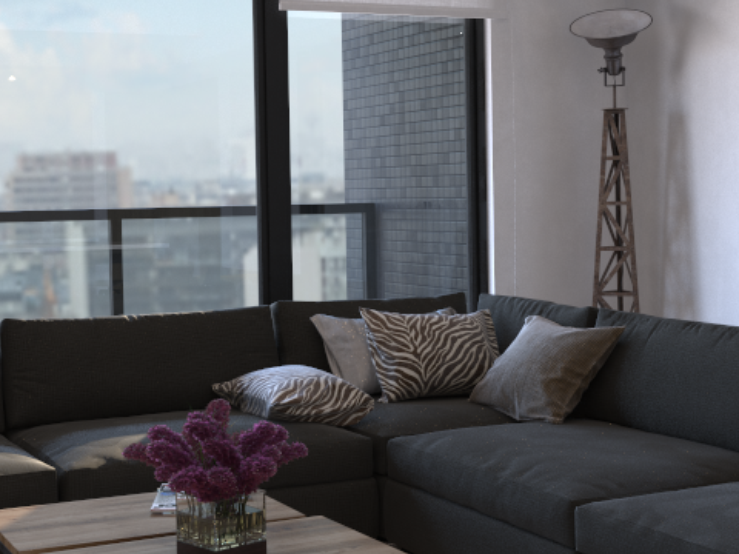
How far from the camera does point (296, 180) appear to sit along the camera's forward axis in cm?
539

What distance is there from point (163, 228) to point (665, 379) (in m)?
2.05

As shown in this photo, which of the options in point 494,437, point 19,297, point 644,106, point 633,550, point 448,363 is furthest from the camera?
point 644,106

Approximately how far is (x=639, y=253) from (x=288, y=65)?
1765mm

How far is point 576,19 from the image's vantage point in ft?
18.6

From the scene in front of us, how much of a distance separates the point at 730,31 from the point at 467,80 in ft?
3.49

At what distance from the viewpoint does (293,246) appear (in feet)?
17.7

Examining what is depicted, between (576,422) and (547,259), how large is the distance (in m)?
1.73

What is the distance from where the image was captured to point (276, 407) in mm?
4140

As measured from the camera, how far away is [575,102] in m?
5.88

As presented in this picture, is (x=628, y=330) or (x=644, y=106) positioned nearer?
(x=628, y=330)

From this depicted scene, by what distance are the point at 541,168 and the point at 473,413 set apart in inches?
67.9

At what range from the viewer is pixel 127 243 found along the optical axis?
16.7 feet

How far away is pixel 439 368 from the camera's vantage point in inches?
180

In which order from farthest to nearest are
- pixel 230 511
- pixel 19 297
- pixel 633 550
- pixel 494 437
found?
1. pixel 19 297
2. pixel 494 437
3. pixel 633 550
4. pixel 230 511

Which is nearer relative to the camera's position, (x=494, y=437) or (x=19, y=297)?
(x=494, y=437)

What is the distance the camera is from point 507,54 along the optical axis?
5.71m

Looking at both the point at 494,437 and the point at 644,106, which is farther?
the point at 644,106

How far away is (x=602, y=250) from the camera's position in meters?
5.68

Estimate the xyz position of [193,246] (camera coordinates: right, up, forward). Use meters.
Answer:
(-0.68, 0.12, 5.21)

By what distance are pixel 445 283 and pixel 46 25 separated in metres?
1.95

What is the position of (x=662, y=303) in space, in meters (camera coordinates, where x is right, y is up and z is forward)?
(1.24, -0.11, 5.85)

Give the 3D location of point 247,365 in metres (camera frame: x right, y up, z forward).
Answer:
(-0.42, -0.30, 4.66)
